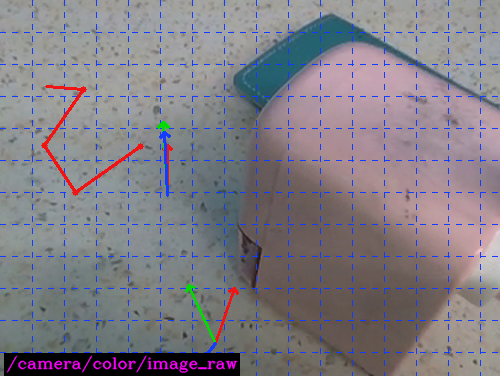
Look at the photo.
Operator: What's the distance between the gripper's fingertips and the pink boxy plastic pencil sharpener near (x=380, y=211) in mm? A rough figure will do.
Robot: 49 mm
